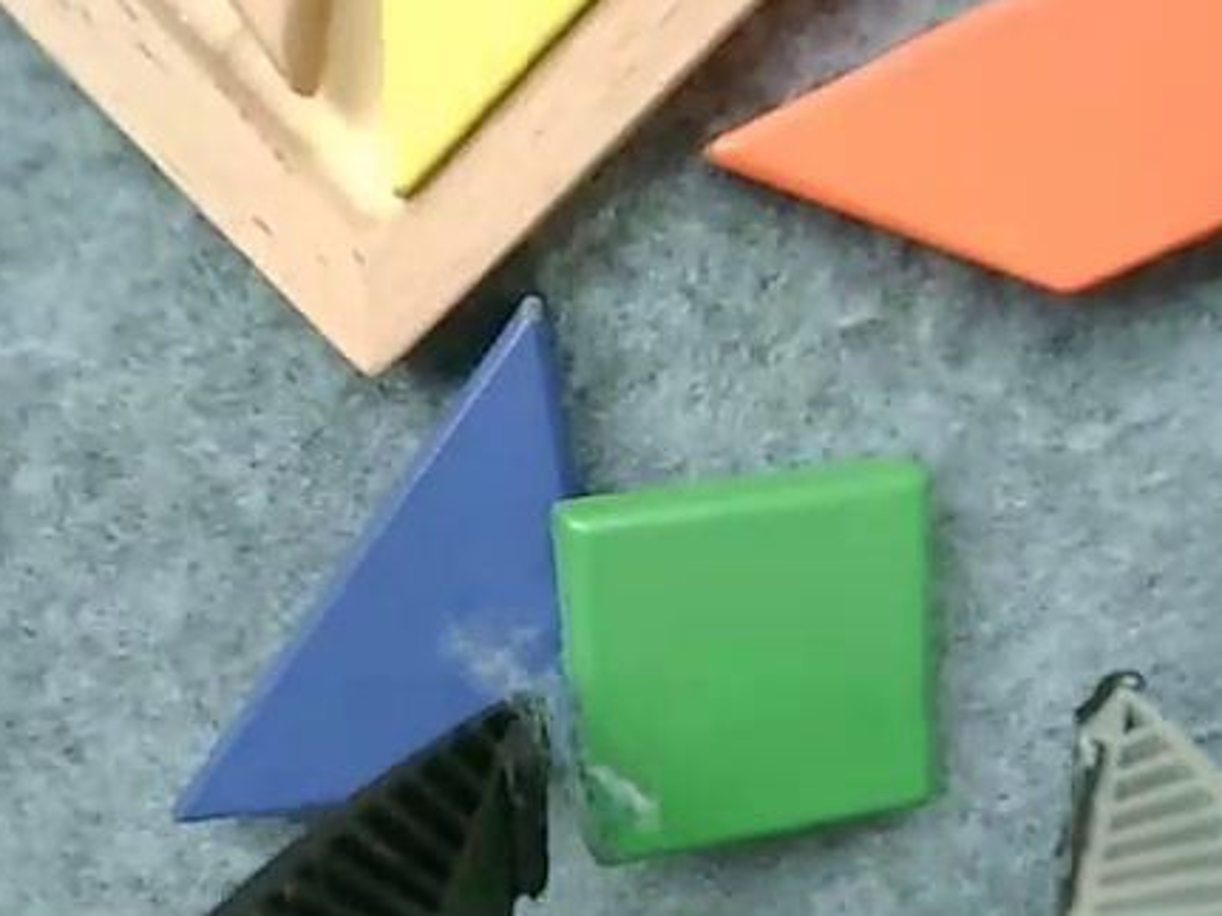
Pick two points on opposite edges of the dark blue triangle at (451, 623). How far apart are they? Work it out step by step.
Actual size ~ 2.2 cm
Edge pixels: (352, 555), (531, 679)
Apparent size = sqrt((531 - 352)**2 + (679 - 555)**2) = 218 px
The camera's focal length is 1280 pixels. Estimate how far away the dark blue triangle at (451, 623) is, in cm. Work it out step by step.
Distance from the camera = focal length * actual size / apparent size = 1280 * 2.2 / 218 = 12.9 cm
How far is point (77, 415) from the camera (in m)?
0.133
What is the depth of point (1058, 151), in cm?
11.0
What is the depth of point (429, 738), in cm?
13.1
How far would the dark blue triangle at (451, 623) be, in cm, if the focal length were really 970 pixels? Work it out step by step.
Distance from the camera = focal length * actual size / apparent size = 970 * 2.2 / 218 = 9.8 cm
